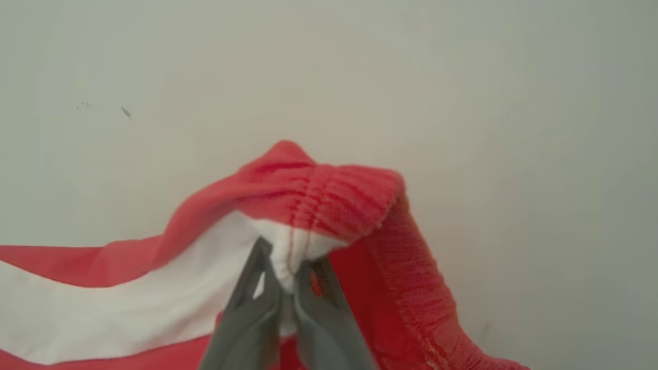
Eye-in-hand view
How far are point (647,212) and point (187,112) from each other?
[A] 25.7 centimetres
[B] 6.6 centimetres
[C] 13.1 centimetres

[A]

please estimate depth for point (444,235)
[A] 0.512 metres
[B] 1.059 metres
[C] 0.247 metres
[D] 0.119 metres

[C]

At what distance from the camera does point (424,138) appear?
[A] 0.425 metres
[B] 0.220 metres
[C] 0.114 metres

[B]

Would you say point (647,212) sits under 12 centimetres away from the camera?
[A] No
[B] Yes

[A]

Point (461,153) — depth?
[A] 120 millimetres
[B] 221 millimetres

[B]

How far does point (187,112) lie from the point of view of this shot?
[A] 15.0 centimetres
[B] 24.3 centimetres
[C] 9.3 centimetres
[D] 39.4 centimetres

[B]

